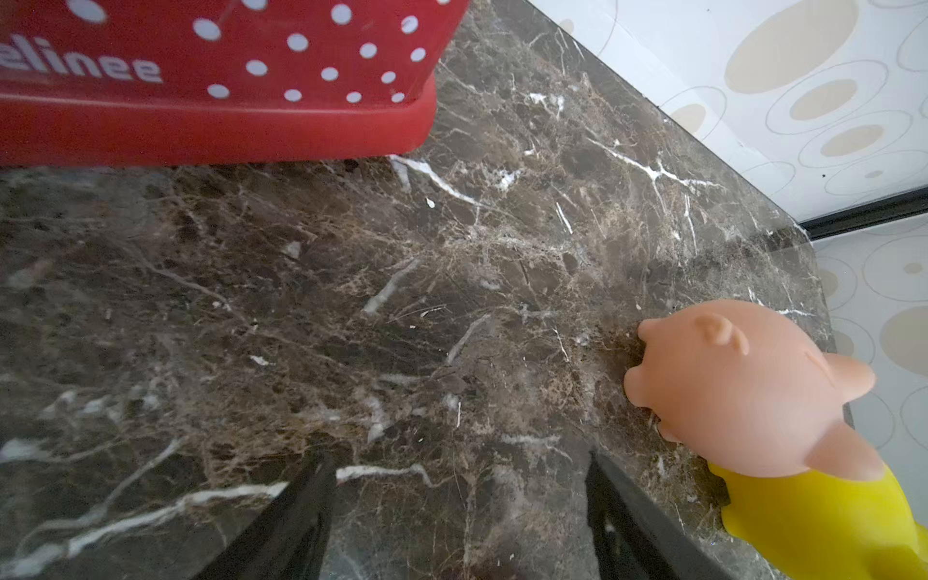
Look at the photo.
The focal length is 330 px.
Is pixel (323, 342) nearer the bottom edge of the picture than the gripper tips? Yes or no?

no

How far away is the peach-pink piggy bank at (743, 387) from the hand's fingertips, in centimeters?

19.6 centimeters

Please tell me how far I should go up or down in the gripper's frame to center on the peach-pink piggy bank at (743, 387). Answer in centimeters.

4.8 centimeters down

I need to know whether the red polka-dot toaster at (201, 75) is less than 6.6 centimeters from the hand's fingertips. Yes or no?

no

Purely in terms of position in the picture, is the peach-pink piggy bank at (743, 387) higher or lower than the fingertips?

higher

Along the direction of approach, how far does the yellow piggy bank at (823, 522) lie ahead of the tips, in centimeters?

7.0 centimeters

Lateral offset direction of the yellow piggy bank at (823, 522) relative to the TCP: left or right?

right

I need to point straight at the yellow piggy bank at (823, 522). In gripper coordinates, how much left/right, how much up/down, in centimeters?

25.4 centimeters right and 14.9 centimeters down

